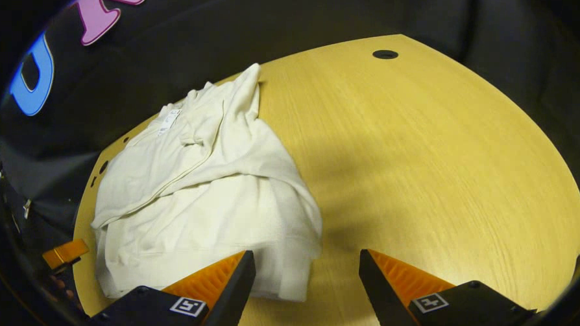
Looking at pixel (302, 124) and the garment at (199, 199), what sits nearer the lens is the garment at (199, 199).
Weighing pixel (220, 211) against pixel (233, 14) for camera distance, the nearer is pixel (220, 211).
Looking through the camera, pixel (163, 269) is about 7.5 in away.
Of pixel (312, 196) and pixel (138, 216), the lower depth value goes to pixel (312, 196).
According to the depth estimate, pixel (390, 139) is 9.0 in from the camera.
